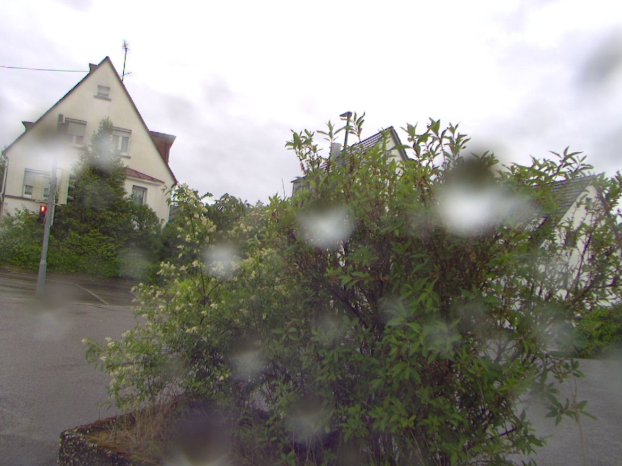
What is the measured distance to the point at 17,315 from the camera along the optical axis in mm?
8579

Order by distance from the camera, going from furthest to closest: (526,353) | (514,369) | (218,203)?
(218,203)
(514,369)
(526,353)

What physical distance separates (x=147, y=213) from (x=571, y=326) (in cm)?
2456

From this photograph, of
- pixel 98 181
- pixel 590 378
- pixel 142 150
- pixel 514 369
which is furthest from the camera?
pixel 142 150

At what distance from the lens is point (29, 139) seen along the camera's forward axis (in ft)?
84.0

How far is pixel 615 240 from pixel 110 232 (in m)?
24.5

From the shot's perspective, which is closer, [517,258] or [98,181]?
[517,258]

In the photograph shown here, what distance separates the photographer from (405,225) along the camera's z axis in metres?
2.33

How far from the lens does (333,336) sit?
2.73 m

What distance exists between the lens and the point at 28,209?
25.4 meters

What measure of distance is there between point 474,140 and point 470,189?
41cm

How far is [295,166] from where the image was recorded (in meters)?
2.84

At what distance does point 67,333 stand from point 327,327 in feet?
20.2

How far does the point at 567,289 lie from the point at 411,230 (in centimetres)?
96

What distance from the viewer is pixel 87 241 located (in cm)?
2342

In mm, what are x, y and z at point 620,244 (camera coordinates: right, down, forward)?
(1203, 50, 2155)

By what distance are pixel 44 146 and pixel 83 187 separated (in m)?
4.24

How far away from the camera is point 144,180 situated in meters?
27.2

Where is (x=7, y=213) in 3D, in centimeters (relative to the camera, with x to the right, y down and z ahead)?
(-1408, -88, 2338)

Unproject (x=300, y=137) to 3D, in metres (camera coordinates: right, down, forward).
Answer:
(-0.06, -0.46, 2.66)

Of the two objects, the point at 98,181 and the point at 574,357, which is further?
the point at 98,181

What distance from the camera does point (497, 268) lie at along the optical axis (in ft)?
6.72

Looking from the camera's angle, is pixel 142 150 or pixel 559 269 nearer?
pixel 559 269
